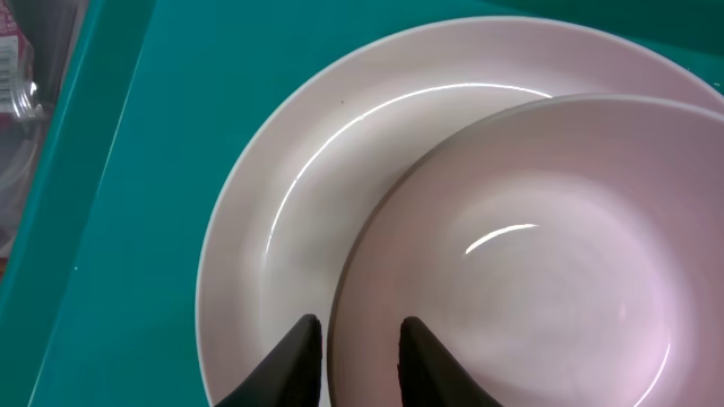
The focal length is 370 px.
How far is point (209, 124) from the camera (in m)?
0.152
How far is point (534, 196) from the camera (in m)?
0.122
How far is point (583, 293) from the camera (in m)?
0.122
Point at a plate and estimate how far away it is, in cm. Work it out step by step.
Pixel: (456, 69)
Endpoints: (198, 277), (615, 37)
Span in the image = √((615 − 198)² + (277 − 37)²) = 481 px
True span ≈ 15.2 cm
Depth = focal length × true span / span in the image = 370 × 15.2 / 481 = 11.7 cm
